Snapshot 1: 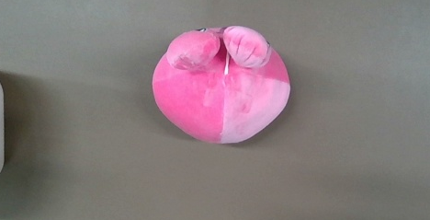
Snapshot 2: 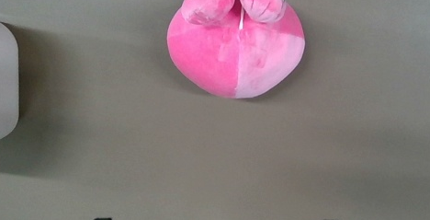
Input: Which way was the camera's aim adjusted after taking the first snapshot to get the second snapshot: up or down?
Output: down
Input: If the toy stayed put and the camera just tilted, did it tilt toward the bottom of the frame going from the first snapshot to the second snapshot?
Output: yes
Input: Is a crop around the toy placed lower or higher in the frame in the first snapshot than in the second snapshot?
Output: lower
